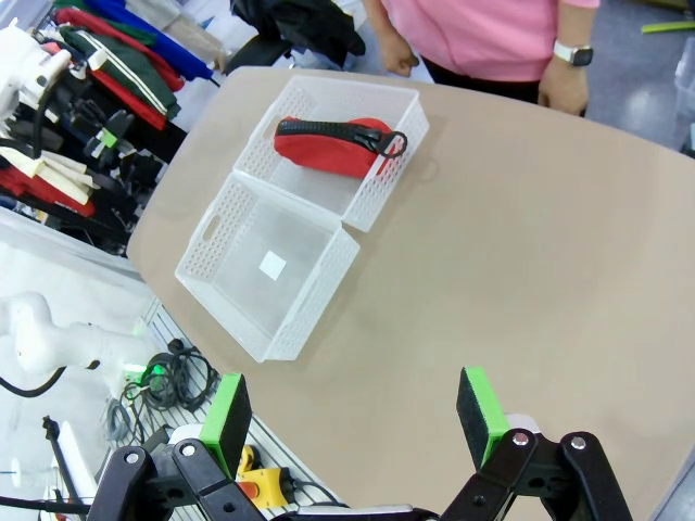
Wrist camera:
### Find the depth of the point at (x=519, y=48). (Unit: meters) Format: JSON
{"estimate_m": 0.516}

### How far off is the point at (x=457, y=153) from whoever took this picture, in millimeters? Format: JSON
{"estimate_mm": 526}

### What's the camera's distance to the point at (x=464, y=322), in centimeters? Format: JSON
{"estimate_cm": 45.1}

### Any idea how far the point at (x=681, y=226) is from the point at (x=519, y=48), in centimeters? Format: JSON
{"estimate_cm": 36.8}

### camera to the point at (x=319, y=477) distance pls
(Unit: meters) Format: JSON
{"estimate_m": 0.480}

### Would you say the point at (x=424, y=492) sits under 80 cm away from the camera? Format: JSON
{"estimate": true}

